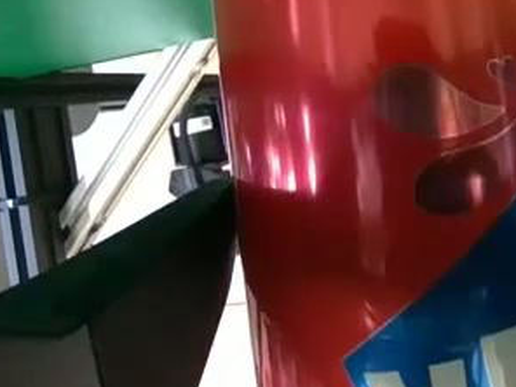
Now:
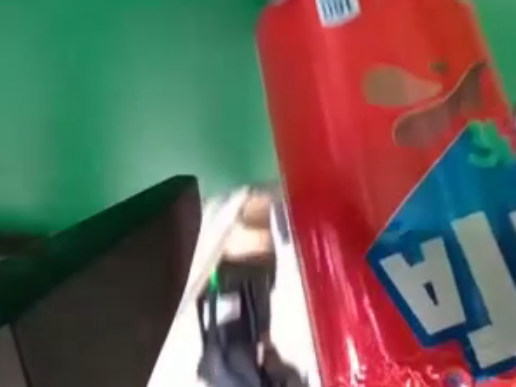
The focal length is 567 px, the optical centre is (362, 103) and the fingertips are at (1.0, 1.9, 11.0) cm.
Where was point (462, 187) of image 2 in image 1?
[506, 281]
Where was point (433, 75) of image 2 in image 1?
[493, 86]
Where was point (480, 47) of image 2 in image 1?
out of view
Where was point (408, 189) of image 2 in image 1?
[425, 283]
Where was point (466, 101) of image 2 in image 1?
out of view
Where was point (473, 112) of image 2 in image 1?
out of view
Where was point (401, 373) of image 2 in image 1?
out of view
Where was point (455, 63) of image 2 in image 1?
out of view
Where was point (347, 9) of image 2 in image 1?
out of view
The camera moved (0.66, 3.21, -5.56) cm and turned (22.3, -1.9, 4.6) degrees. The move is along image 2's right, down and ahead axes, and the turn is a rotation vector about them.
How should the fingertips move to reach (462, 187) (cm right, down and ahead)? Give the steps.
In image 1: (506, 281)
Lens distortion: small
With the camera's turn undone = (506, 281) rotated by (-22.3, 1.9, -4.6) degrees = (591, 560)
Disparity in y = 560 - 187 = 373 px
Pixels from centre = 560 - 103 = 457 px
Depth = (focal length * move down - pixels from centre * move ahead) / disparity = (567 * 3.21 - 457 * (-5.56)) / 373 = (1820.07 - (-2540.92)) / 373 = 4360.99 / 373 = 11.7 cm
Right of the camera = (x - centre x) * depth / focal length = (462 - 362) * 11.7 / 567 = 2.1 cm
Down from the camera = (y - centre y) * depth / focal length = (187 - 103) * 11.7 / 567 = 1.7 cm
From the fingertips = (right, down, depth) - fingertips = (2.1, 1.7, 11.7) - (1.0, 1.9, 11.0) = (1.1, -0.2, 0.7) cm
If I closed now, would that point be between the fingertips? maybe
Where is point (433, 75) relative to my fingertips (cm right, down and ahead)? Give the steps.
In image 1: (493, 86)
Lens distortion: small
With the camera's turn undone = (493, 86) rotated by (-22.3, 1.9, -4.6) degrees = (530, 304)
Disparity in y = 304 - 75 = 229 px
Pixels from centre = 304 - 103 = 201 px
Depth = (focal length * move down - pixels from centre * move ahead) / disparity = (567 * 3.21 - 201 * (-5.56)) / 229 = (1820.07 - (-1117.56)) / 229 = 2937.63 / 229 = 12.8 cm
Right of the camera = (x - centre x) * depth / focal length = (433 - 362) * 12.8 / 567 = 1.6 cm
Down from the camera = (y - centre y) * depth / focal length = (75 - 103) * 12.8 / 567 = -0.6 cm
From the fingertips = (right, down, depth) - fingertips = (1.6, -0.6, 12.8) - (1.0, 1.9, 11.0) = (0.6, -2.5, 1.8) cm
If I closed now, would that point be between the fingertips? no
